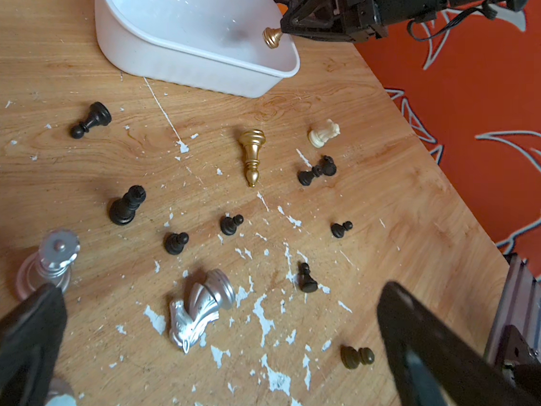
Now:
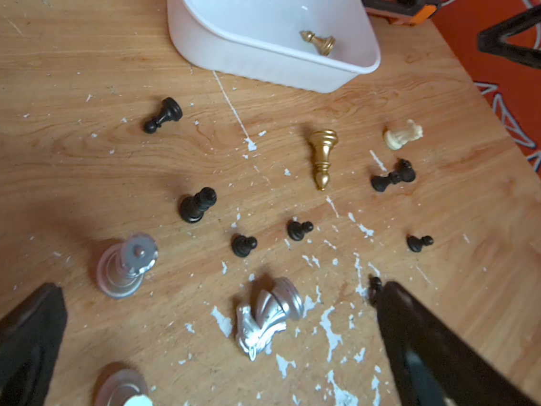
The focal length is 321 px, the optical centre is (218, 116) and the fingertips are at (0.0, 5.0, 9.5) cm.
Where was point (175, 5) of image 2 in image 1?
[101, 13]
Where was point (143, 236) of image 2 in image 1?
[63, 231]
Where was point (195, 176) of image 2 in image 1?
[126, 179]
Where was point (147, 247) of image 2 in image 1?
[68, 241]
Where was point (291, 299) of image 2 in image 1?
[223, 289]
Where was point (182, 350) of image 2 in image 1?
[113, 353]
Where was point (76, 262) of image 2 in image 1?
out of view
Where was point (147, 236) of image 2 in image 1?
[68, 232]
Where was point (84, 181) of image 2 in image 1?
[2, 189]
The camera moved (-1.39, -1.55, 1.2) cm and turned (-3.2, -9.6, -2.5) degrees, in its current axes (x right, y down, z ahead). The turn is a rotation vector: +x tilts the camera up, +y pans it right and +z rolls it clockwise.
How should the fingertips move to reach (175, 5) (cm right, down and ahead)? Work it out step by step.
Match in image 1: (101, 13)
Lens distortion: small
Without the rotation = (101, 13) rotated by (3.2, 9.6, 2.5) degrees = (162, -6)
Shift in x = 162 - 175 = -13 px
Pixels from centre = 162 - 218 = -56 px
Depth = (focal length * move right - pixels from centre * move ahead) / shift = (321 * (-1.39) - (-56) * 1.2) / (-13) = (-446.19 - (-67.2)) / (-13) = -378.99 / (-13) = 29.2 cm
Right of the camera ≈ -4.0 cm
Down from the camera ≈ -9.5 cm
From the fingertips = (right, down, depth) - fingertips = (-4.0, -9.5, 29.2) - (0.0, 5.0, 9.5) = (-4.0, -14.5, 19.7) cm
Would closing now pinch that exact spot? no
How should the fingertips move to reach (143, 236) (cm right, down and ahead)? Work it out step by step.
Match in image 1: (63, 231)
Lens distortion: small
Without the rotation = (63, 231) rotated by (3.2, 9.6, 2.5) degrees = (123, 199)
Shift in y = 199 - 236 = -37 px
Pixels from centre = 199 - 116 = 83 px
Depth = (focal length * move down - pixels from centre * move ahead) / shift = (321 * (-1.55) - 83 * 1.2) / (-37) = (-497.55 - 99.6) / (-37) = -597.15 / (-37) = 16.1 cm
Right of the camera ≈ -3.8 cm
Down from the camera ≈ 5.7 cm
From the fingertips = (right, down, depth) - fingertips = (-3.8, 5.7, 16.1) - (0.0, 5.0, 9.5) = (-3.8, 0.7, 6.6) cm
Would closing now pinch that exact spot? no
